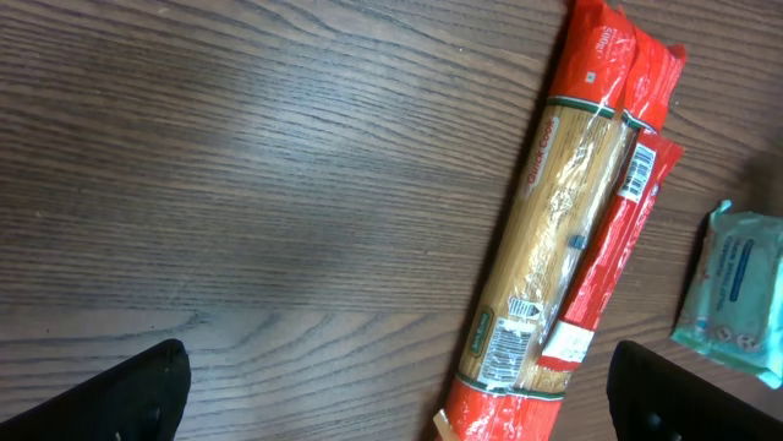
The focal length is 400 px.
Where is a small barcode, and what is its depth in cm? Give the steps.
Location: (640, 169)
Endpoints: (629, 198), (647, 149)
Apparent size = sqrt((647 - 629)**2 + (198 - 149)**2) = 52 px
Real size ~ 3.1 cm
Distance from the camera = focal length * real size / apparent size = 400 * 3.1 / 52 = 23.8 cm
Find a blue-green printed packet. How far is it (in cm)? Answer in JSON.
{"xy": [729, 324], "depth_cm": 30.7}
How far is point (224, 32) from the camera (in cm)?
17.9
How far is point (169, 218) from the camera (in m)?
0.188
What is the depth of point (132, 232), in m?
0.183
